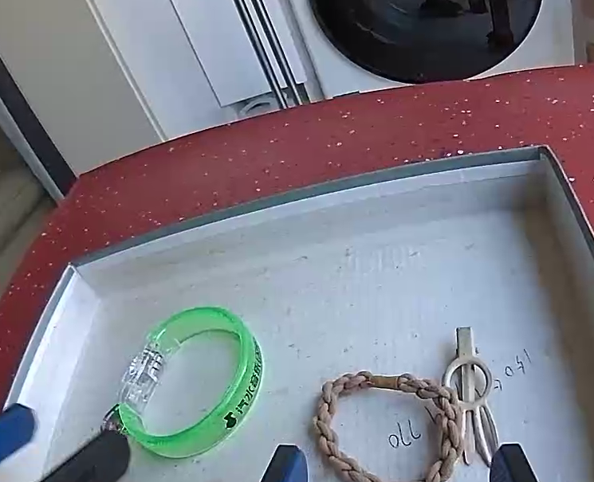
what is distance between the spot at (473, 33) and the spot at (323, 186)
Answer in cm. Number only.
91.9
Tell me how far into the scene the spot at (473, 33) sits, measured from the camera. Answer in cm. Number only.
96.9
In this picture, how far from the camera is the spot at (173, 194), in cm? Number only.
38.5
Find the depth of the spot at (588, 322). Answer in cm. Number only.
16.1
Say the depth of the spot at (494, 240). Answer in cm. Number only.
21.8
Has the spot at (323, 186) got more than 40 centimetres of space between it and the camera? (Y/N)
N
